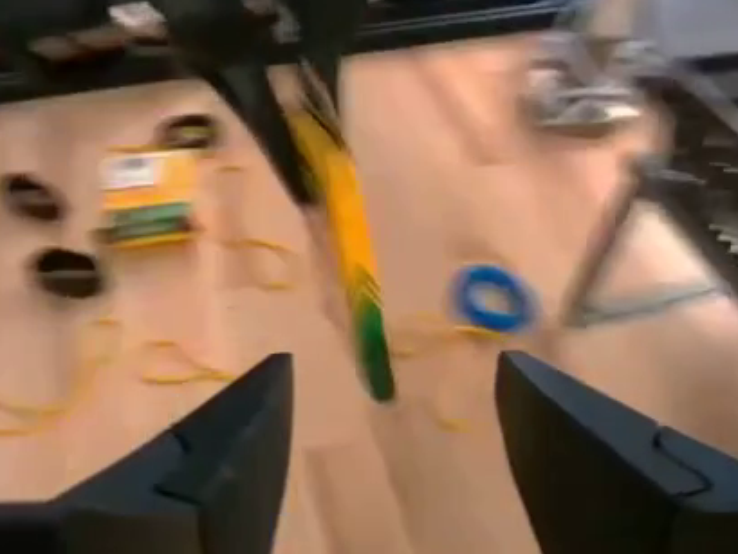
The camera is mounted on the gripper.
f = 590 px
- Tell me the distance from the camera to the box @ (347,251).
- 20.0 cm
- What is the depth value of the point at (634,170)?
- 30.3 cm
- Which of the point at (488,316) and the point at (174,443) is the camera farther from?
- The point at (488,316)
- depth from camera for the point at (307,316)
- 39.5 cm
- Give the depth of the point at (383,89) relative to the camera.
- 57.7 cm
- Estimate depth: the point at (641,343).
- 39.3 cm
